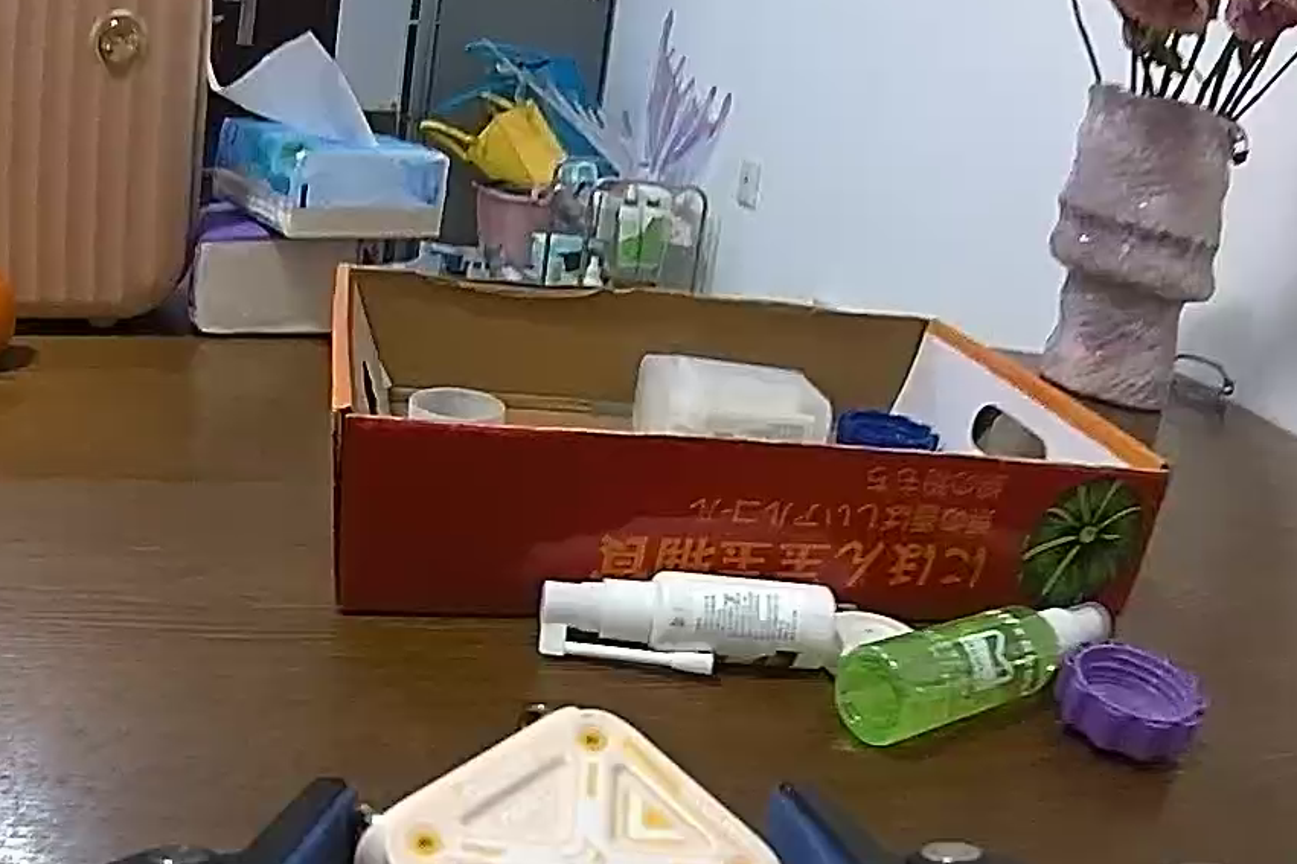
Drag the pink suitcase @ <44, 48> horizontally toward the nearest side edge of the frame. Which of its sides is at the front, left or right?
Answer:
left
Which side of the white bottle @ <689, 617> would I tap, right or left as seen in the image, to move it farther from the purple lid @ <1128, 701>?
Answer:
right
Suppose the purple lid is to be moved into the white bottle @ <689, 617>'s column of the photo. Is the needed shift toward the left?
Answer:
yes
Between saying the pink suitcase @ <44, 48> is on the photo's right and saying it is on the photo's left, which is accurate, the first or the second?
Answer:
the second
